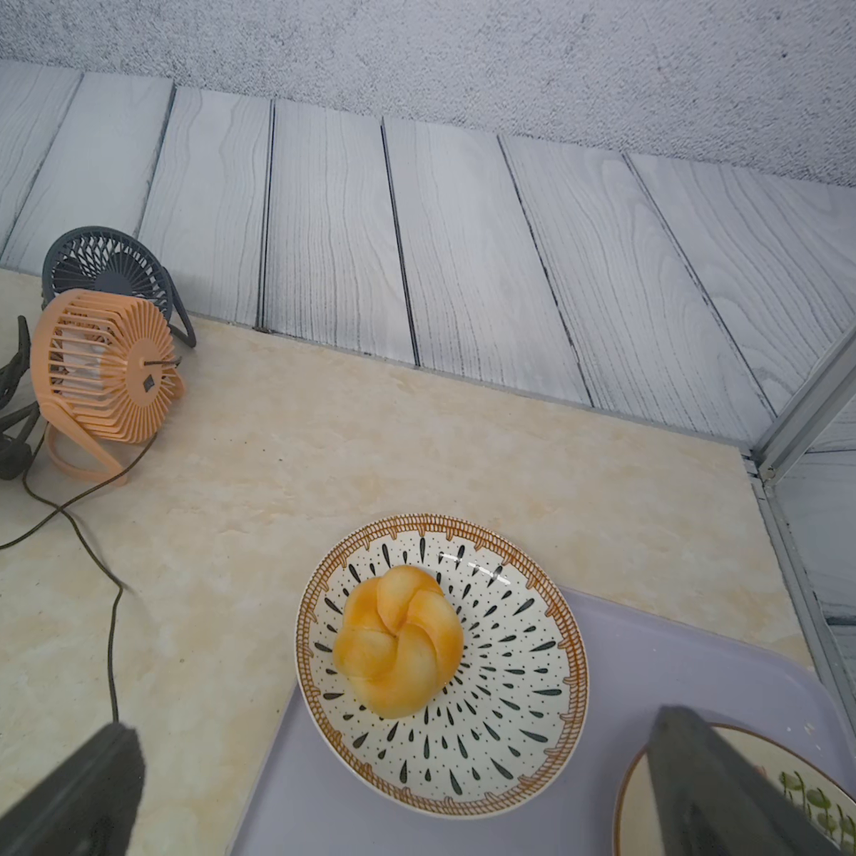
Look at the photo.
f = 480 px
the spotted white plate at (476, 753) camera depth (centimetres) = 30.4
the yellow bun at (400, 640) aperture needed (centimetres) = 8.3
camera depth of the lilac tray at (657, 664) (centimetres) = 36.5
distance camera to the yellow bun at (400, 640) (centimetres) = 31.9
width (the spotted white plate at (476, 753)) (centimetres) = 19.5
the orange desk fan at (105, 376) z distance from camera (centimetres) = 40.3
